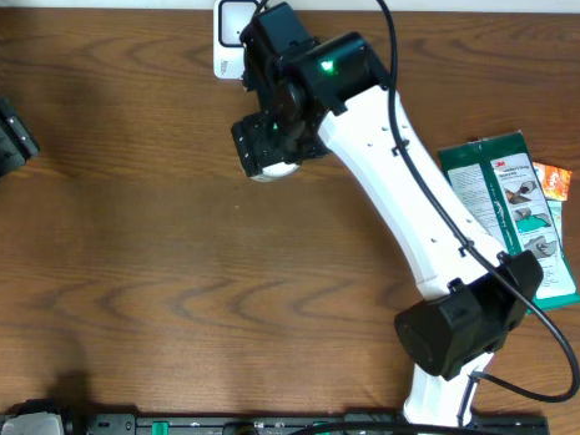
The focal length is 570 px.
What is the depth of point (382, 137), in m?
0.477
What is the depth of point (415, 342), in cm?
51.6
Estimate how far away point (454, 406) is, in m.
0.597
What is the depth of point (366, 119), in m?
0.481
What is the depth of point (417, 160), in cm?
47.3
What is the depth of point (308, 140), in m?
0.625
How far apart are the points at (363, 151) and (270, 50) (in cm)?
16.2
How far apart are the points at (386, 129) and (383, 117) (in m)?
0.010
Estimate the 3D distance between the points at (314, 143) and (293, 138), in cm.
6.4
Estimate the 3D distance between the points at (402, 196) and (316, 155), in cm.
22.4
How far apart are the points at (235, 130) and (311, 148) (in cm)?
9.4
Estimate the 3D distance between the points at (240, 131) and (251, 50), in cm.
11.8
